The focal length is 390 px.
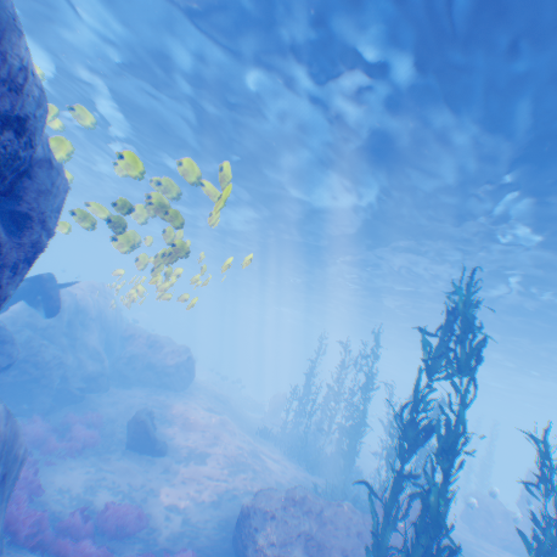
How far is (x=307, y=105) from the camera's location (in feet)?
44.1

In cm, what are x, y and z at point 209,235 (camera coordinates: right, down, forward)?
(-599, -382, 3313)

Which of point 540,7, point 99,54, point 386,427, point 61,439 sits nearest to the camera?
point 540,7

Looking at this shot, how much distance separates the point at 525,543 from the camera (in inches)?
338

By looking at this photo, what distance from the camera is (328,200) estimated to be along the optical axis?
64.5 feet

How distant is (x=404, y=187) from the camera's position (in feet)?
53.7

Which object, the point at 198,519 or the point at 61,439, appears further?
the point at 61,439

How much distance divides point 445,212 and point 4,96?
16460 mm

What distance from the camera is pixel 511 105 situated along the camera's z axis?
425 inches

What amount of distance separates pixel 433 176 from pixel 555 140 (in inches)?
161

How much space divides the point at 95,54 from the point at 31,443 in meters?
15.4

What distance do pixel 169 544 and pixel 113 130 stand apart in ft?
62.5

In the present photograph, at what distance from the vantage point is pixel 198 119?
16.6 meters

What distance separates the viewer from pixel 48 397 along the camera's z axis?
17.6m

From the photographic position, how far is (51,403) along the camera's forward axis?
1751 centimetres

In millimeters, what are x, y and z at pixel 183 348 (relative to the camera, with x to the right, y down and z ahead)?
(-6180, 4404, 25047)

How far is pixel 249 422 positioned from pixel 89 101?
2305 centimetres

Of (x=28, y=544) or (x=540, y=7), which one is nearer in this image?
(x=540, y=7)

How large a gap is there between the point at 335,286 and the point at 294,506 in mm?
23453

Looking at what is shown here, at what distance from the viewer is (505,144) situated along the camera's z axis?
12236 millimetres

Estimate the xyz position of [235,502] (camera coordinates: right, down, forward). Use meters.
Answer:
(-1.59, 7.99, 14.51)

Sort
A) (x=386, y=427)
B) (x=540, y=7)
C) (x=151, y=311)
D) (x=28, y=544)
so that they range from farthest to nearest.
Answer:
(x=151, y=311), (x=386, y=427), (x=28, y=544), (x=540, y=7)
